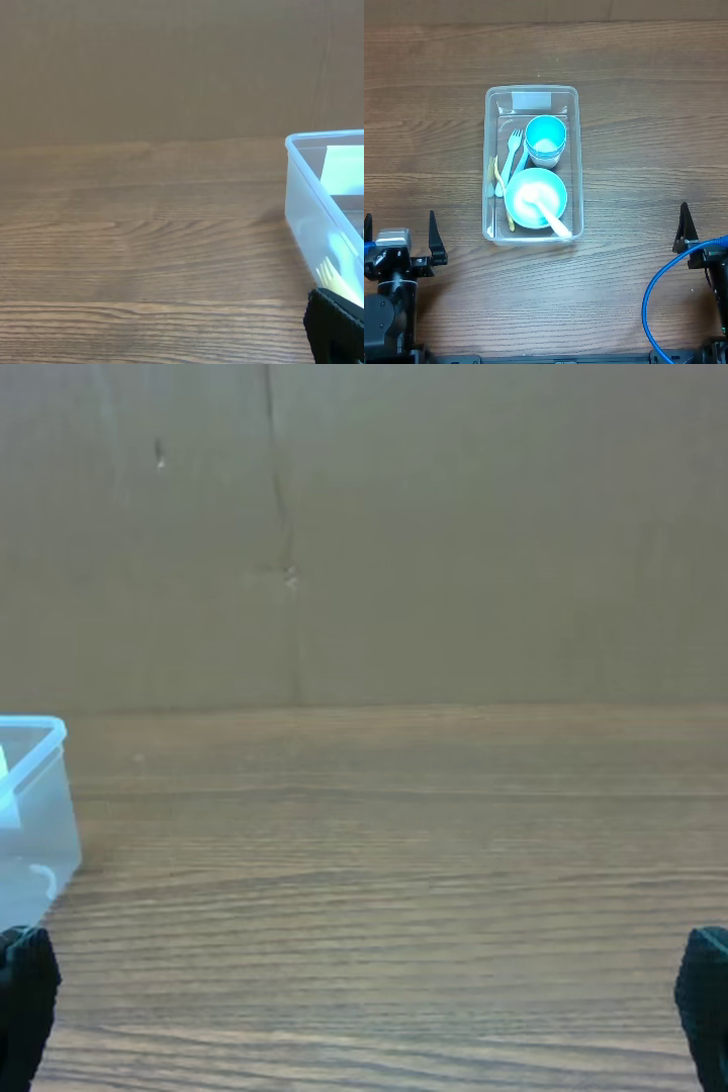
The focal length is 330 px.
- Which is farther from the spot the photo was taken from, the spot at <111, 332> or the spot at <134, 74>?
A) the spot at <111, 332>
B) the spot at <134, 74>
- B
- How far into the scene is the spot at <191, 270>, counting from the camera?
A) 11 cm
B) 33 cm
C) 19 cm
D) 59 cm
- B
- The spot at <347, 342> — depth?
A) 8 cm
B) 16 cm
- A
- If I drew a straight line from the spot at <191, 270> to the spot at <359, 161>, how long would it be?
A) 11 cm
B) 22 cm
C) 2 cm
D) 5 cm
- B
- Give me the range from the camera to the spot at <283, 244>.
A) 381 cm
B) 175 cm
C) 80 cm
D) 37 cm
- D
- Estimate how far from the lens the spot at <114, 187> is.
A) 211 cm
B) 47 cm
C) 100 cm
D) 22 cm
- B
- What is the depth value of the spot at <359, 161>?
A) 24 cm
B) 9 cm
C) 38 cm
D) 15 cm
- C
